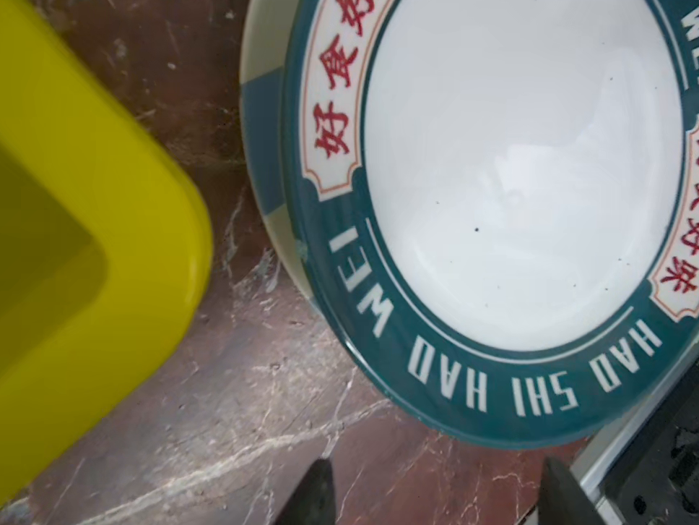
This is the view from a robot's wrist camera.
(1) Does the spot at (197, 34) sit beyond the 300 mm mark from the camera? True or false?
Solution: False.
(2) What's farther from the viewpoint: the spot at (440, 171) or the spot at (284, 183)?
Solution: The spot at (440, 171).
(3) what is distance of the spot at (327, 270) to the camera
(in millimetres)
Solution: 140 mm.
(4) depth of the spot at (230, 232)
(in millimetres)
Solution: 170 mm.
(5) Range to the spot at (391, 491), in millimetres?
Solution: 205 mm.
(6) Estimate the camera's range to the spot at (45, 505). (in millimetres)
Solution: 174 mm.
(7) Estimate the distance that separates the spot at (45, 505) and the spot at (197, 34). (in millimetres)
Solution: 141 mm.
